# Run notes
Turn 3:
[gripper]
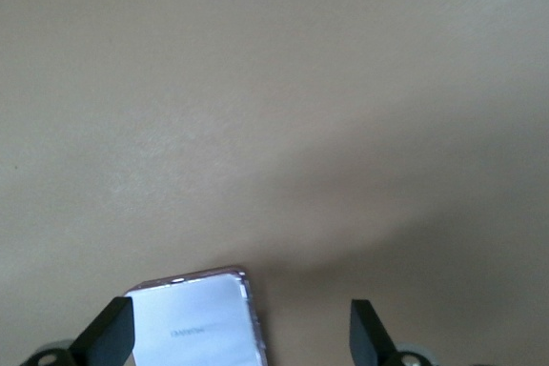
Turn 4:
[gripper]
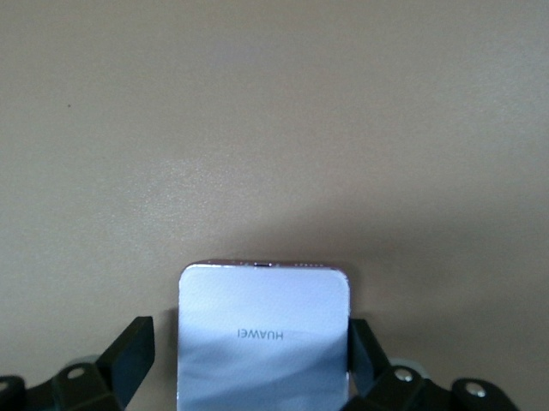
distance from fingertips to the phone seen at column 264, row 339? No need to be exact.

24 mm

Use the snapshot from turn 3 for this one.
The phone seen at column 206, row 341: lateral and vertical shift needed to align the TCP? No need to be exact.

25 mm left, then 40 mm down

